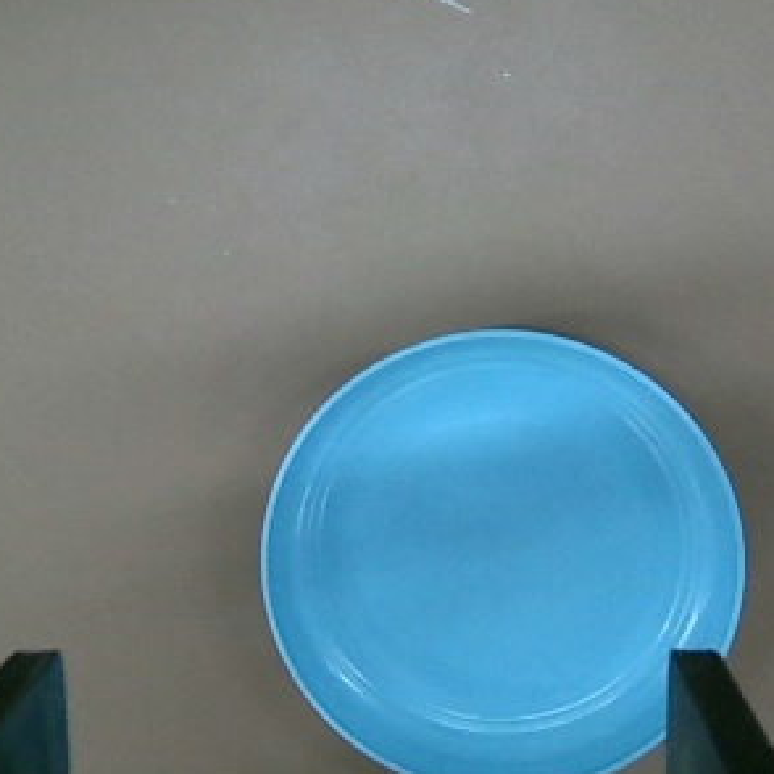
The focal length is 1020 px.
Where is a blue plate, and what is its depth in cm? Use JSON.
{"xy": [506, 525], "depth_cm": 43.5}
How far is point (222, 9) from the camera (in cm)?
42.6
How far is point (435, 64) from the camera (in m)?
0.426
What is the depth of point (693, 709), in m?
0.132
